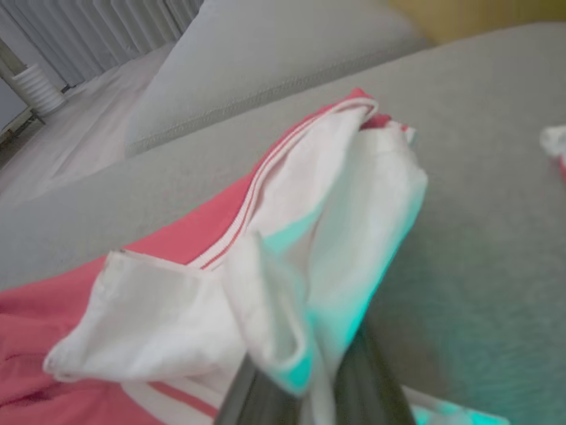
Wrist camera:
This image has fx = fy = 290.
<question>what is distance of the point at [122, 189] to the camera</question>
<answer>Roughly 280 mm.</answer>
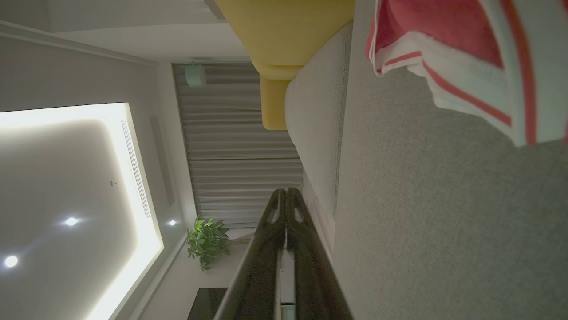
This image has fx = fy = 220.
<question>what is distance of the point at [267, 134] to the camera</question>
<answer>Roughly 3804 mm.</answer>
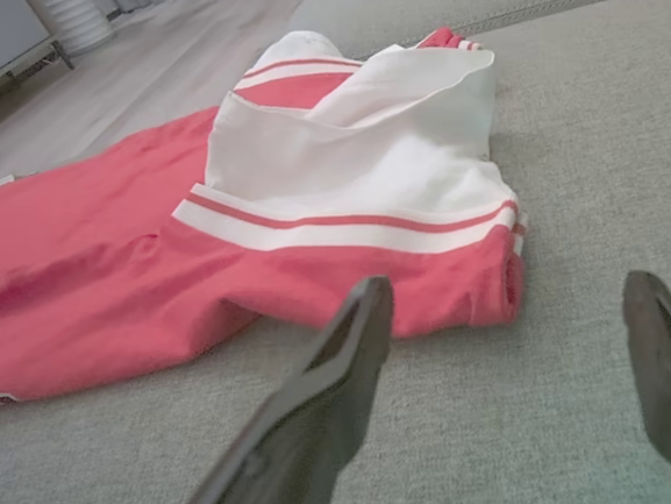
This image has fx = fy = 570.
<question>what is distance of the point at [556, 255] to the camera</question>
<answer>Roughly 182 mm.</answer>
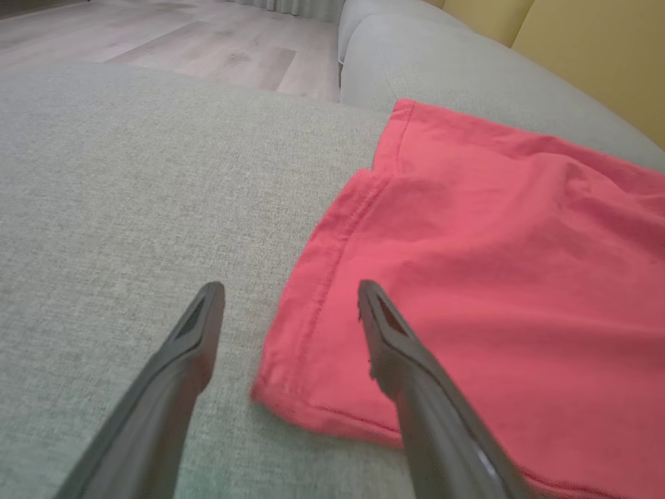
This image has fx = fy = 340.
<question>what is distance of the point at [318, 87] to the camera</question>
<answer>Roughly 1651 mm.</answer>
